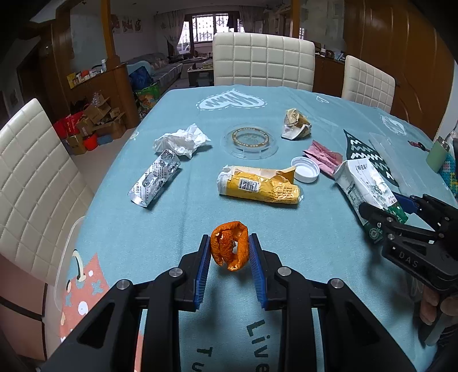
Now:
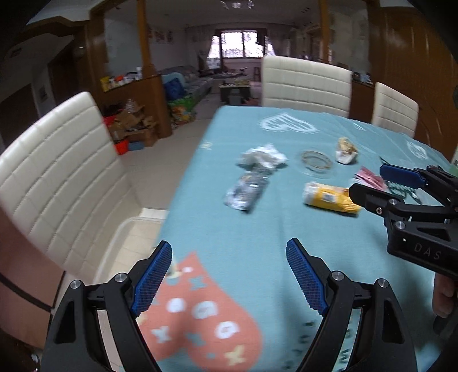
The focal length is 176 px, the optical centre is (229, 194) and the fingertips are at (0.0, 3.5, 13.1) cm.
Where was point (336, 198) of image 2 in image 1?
[260, 186]
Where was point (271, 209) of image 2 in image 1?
[176, 204]
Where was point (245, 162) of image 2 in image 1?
[159, 150]
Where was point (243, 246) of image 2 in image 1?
[137, 249]
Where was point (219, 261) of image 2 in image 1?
[114, 266]
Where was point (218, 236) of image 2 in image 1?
[116, 237]
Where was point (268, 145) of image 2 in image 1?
[190, 127]
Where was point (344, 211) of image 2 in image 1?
[275, 201]
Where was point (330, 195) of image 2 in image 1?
[251, 182]
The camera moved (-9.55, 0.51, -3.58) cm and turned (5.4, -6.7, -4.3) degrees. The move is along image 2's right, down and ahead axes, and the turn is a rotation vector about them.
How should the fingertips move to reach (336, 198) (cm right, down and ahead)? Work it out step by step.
Same point in image 1: (260, 186)
Lens distortion: too large to triangulate
Depth ≈ 21.0 cm
Right of the camera ≈ 14.7 cm
Down from the camera ≈ 0.6 cm
From the fingertips = (right, down, depth) − fingertips = (14.7, 0.6, 21.0) − (0.0, 3.5, 13.1) = (14.7, -2.9, 7.9) cm
If I closed now, would that point be between the fingertips? no
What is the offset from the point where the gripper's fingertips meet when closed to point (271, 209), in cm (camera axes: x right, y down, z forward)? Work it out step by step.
Same point in image 1: (176, 204)
Lens distortion: small
Without the rotation = (176, 204) rotated by (-5.4, 6.7, 4.3) degrees = (196, 217)
Parallax in x = 196 − 271 = -75 px
Pixels from centre = 196 − 229 = -33 px
Depth = (focal length × move right − pixels from centre × move ahead) / parallax = (176 × (-9.55) − (-33) × (-3.58)) / (-75) = (-1680.8 − 118.14) / (-75) = -1798.94 / (-75) = 24.0 cm
Right of the camera ≈ 5.8 cm
Down from the camera ≈ 2.2 cm
From the fingertips = (right, down, depth) − fingertips = (5.8, 2.2, 24.0) − (0.0, 3.5, 13.1) = (5.8, -1.3, 10.9) cm
If I closed now, would that point be between the fingertips? no
